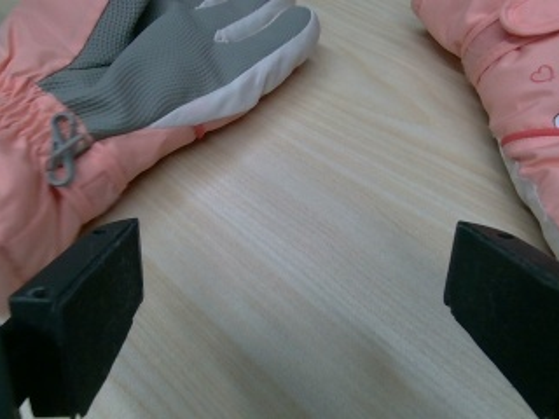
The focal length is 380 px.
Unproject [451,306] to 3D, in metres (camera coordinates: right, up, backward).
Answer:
(0.042, -0.024, -0.095)

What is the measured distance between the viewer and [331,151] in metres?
0.171

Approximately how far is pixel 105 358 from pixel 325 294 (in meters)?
0.081

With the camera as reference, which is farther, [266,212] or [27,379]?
[266,212]

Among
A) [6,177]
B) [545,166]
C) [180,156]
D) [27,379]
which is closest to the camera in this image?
[27,379]

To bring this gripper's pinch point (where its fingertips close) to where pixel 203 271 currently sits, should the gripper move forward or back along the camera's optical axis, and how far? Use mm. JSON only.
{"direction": "forward", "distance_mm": 27}

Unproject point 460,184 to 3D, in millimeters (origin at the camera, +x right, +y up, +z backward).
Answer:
(75, 11, -162)

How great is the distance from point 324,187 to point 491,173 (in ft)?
0.234

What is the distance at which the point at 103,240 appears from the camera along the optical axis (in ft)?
0.258

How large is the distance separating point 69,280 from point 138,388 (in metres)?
0.072

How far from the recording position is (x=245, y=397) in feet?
0.387

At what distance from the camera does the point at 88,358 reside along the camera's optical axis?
0.066m

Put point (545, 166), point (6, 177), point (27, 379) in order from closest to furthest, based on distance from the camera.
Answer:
1. point (27, 379)
2. point (6, 177)
3. point (545, 166)

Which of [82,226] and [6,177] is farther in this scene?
[82,226]

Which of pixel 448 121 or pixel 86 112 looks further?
pixel 448 121

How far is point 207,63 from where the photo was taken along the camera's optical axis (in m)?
0.160

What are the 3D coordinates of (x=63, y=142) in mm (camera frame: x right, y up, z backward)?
(-77, 24, -130)

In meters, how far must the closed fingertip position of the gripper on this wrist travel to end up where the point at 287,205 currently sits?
0.044

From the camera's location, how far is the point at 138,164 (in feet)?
0.491

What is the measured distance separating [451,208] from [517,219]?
0.98 inches

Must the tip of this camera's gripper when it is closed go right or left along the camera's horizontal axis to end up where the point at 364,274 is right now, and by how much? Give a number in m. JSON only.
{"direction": "right", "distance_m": 0.029}

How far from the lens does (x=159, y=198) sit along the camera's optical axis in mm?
157

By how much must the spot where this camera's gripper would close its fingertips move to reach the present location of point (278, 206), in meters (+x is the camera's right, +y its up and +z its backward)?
(-0.002, 0.008, -0.043)

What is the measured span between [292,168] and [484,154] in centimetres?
8.4

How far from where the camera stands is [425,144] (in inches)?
6.85

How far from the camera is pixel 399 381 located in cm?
12.1

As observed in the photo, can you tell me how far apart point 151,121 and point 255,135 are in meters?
0.049
